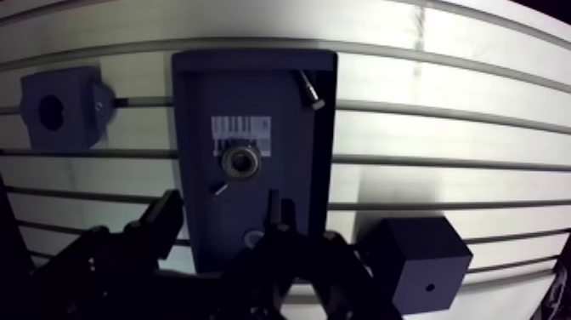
> Point to a dark cube, then give the depth in centimetres. Not visible? Then just say NOT_FOUND.
(415,263), 26 centimetres
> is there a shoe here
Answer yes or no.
No
> Find the depth of point (16,172). No need to be exact.
30 centimetres
> I want to know how far point (430,123) is from point (35,143). No need to be exact.
39 centimetres
